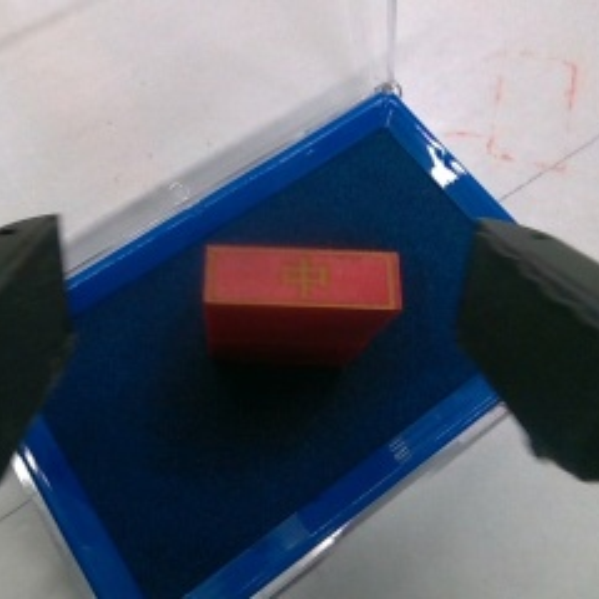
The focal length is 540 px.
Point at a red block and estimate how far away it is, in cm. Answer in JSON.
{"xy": [303, 303], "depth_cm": 9.9}
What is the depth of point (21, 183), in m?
0.16
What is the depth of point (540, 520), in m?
0.13
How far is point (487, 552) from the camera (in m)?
0.13
